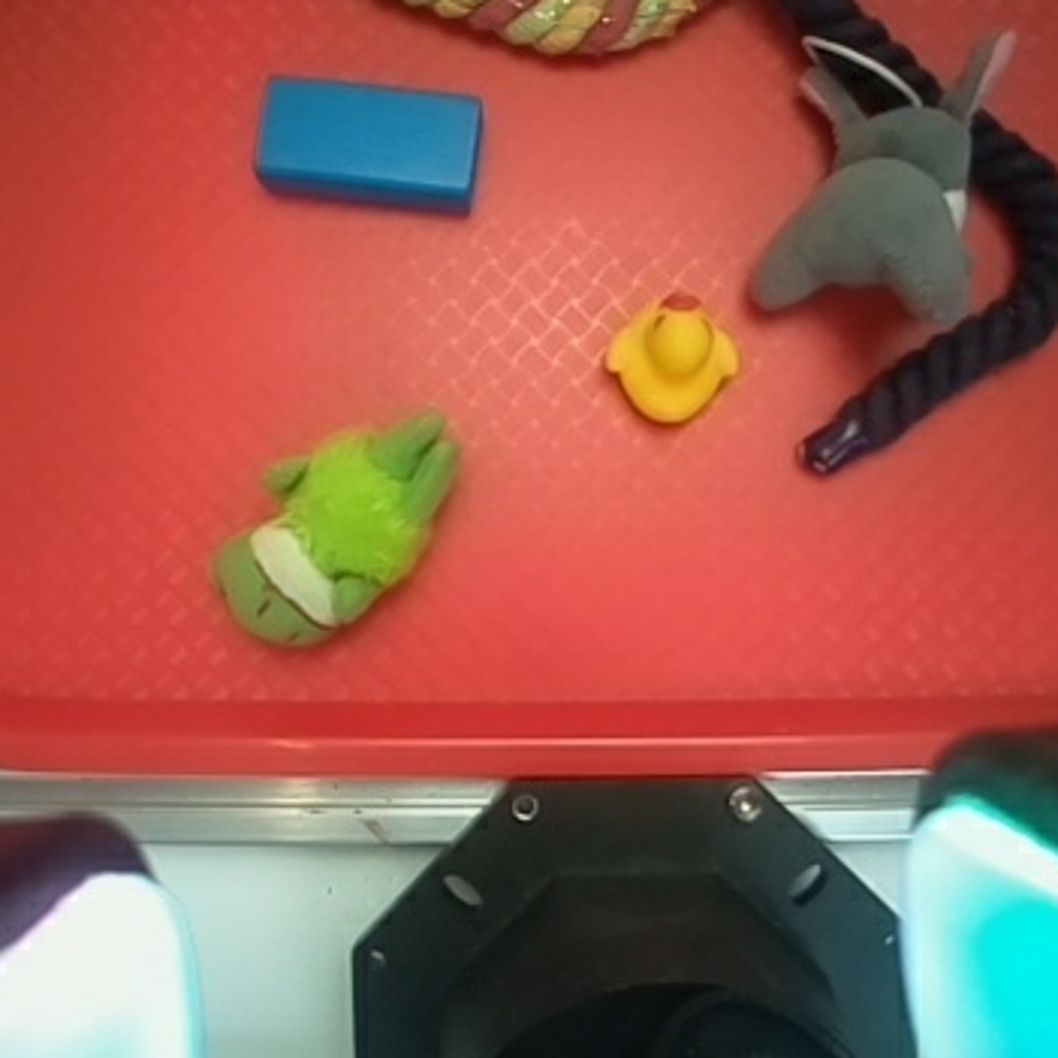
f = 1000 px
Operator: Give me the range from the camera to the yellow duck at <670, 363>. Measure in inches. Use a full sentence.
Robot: In camera coordinates, the yellow duck at <670, 363> has a depth of 10.4 inches.
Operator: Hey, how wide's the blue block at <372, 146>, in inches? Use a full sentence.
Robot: The estimated width of the blue block at <372, 146> is 1.3 inches.
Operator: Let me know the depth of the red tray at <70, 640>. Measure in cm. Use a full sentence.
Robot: From the viewpoint of this photo, the red tray at <70, 640> is 27.4 centimetres away.
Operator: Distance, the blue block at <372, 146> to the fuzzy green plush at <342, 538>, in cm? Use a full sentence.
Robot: The distance separating the blue block at <372, 146> and the fuzzy green plush at <342, 538> is roughly 11.0 centimetres.
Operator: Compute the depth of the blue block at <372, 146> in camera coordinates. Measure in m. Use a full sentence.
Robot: From the lens, the blue block at <372, 146> is about 0.272 metres away.
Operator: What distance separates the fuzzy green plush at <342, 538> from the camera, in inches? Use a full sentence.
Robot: Seen from the camera, the fuzzy green plush at <342, 538> lies at a depth of 9.8 inches.
